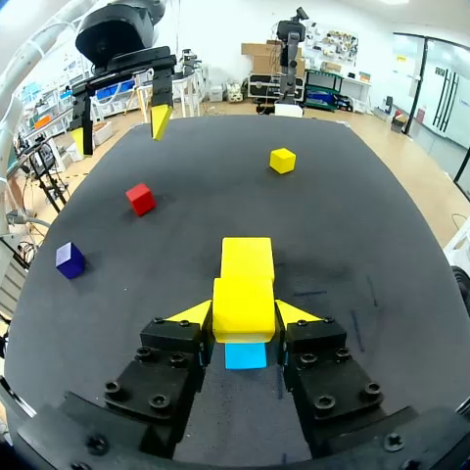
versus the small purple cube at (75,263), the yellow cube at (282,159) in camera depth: farther
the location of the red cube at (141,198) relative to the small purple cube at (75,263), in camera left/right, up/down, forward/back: 2.6 inches to the right, 3.3 inches up and 2.7 inches forward
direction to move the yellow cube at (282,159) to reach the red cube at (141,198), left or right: left
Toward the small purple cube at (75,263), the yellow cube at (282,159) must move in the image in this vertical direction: down.
